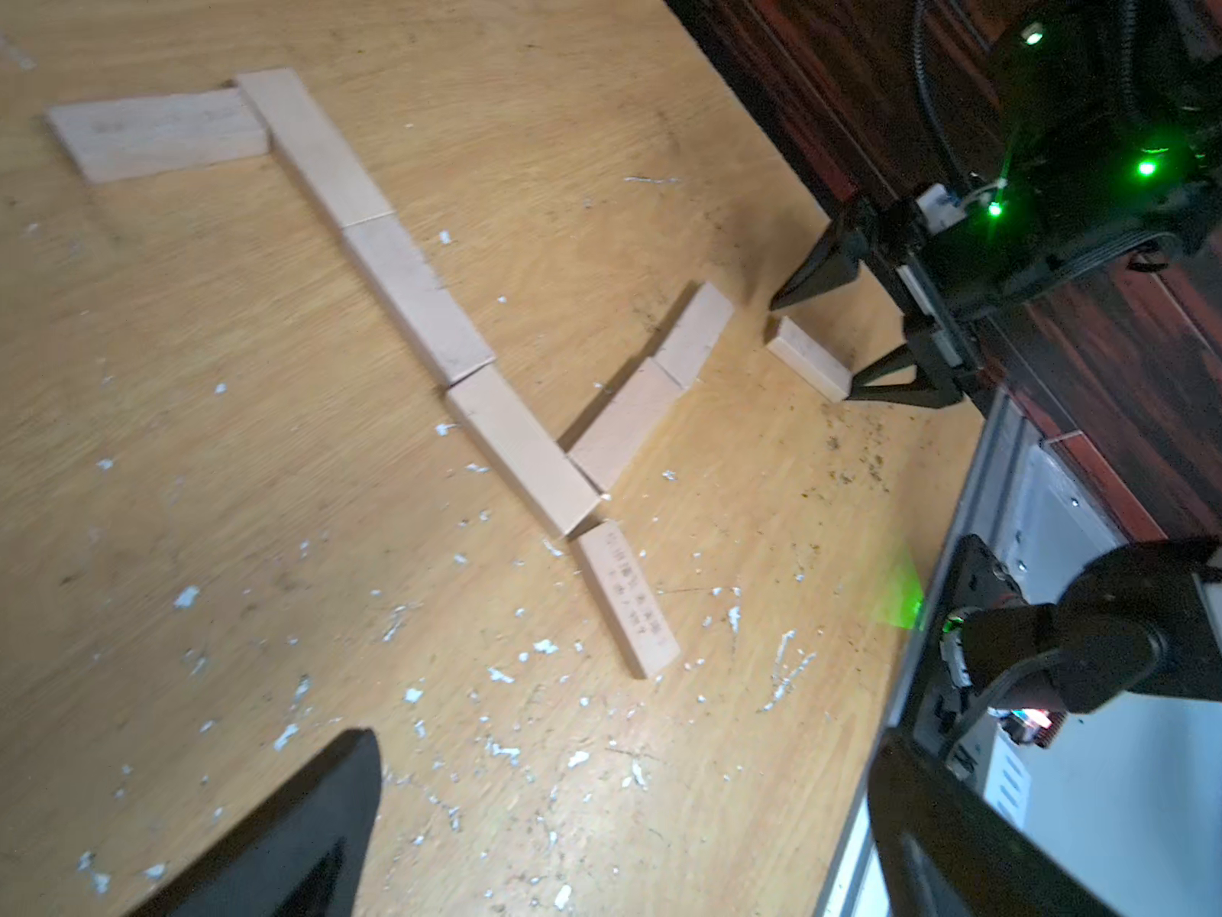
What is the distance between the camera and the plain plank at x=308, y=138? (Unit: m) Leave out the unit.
0.261

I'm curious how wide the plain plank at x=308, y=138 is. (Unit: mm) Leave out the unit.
31

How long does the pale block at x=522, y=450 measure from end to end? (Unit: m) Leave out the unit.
0.090

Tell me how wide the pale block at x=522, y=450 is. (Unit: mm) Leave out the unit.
31

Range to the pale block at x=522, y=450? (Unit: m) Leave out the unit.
0.263

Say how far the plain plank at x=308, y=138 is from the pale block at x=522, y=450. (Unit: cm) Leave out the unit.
18.4

